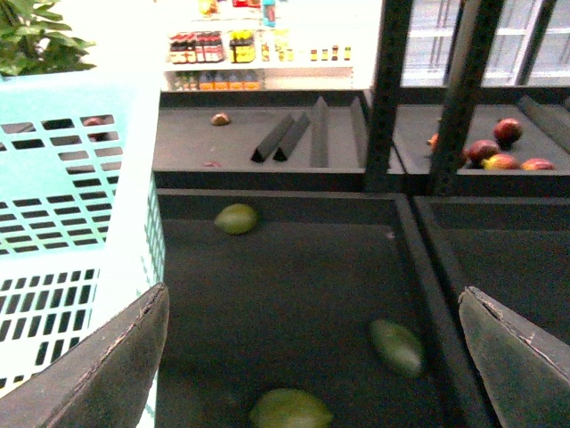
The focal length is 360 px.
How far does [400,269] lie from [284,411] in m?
0.38

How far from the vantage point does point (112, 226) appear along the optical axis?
201 millimetres

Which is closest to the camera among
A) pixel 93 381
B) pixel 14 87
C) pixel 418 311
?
pixel 93 381

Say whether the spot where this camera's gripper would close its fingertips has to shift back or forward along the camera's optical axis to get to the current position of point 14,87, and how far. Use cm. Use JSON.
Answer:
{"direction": "forward", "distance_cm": 17.5}

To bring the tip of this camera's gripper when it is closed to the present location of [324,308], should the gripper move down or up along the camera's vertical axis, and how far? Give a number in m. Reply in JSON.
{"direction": "down", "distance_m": 0.136}

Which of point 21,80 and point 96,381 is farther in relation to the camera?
point 21,80

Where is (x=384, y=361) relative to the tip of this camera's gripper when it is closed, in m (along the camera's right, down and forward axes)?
(0.141, 0.193, 0.431)

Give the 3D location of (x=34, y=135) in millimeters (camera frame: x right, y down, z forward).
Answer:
(-213, -71, 298)

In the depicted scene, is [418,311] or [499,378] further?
[418,311]

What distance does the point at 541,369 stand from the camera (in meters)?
0.07

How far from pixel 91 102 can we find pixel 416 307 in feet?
1.84

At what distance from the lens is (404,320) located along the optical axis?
1.961 feet

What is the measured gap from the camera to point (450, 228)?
81.3 centimetres

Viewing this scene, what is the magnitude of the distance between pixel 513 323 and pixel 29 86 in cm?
34.5

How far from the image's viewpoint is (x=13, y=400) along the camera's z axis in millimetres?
60

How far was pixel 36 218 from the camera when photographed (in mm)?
352

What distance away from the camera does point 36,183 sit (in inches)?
12.82

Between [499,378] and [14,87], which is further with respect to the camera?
[14,87]

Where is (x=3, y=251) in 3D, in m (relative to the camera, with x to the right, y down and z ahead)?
(-0.315, 0.036, 0.391)

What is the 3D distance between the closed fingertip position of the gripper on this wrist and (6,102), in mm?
312

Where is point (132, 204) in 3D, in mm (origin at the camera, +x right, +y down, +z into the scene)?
(-91, -8, 210)

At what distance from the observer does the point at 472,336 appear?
0.09 metres

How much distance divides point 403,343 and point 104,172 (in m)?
0.46

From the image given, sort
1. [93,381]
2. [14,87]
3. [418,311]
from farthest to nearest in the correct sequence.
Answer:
[418,311]
[14,87]
[93,381]

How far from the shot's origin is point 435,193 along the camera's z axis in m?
0.81

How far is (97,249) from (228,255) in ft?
1.08

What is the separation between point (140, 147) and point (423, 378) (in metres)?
0.49
